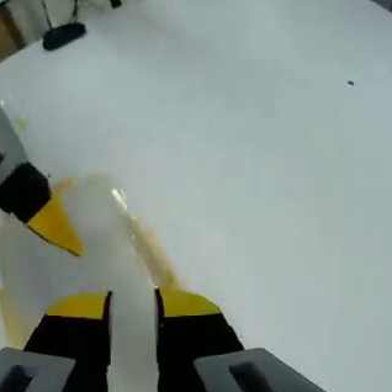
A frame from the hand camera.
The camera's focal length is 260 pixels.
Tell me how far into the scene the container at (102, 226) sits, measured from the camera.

9.4 inches.

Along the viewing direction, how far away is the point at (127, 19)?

17.7 inches.

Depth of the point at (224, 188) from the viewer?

10.1 inches.

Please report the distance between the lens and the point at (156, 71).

13.7 inches.

